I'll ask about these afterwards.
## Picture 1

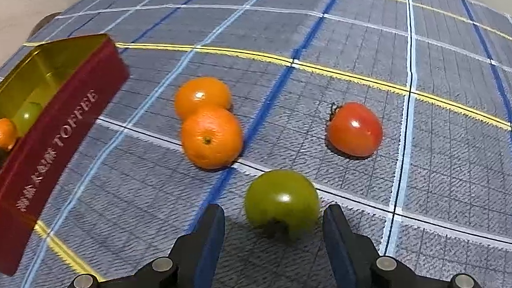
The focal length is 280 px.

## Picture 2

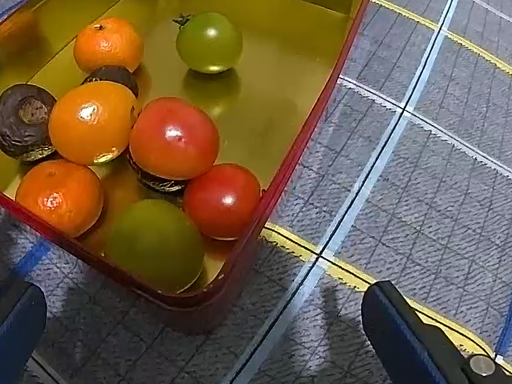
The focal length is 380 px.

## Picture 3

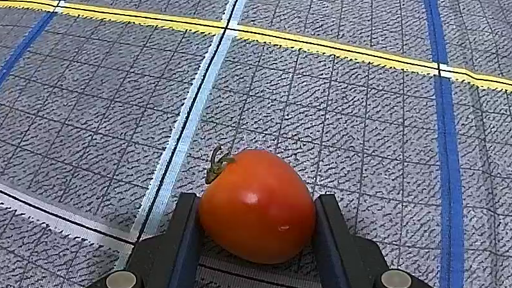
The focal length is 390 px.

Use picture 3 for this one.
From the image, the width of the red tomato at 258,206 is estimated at 3.2 cm.
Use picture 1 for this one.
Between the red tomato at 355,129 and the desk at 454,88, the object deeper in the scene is the desk.
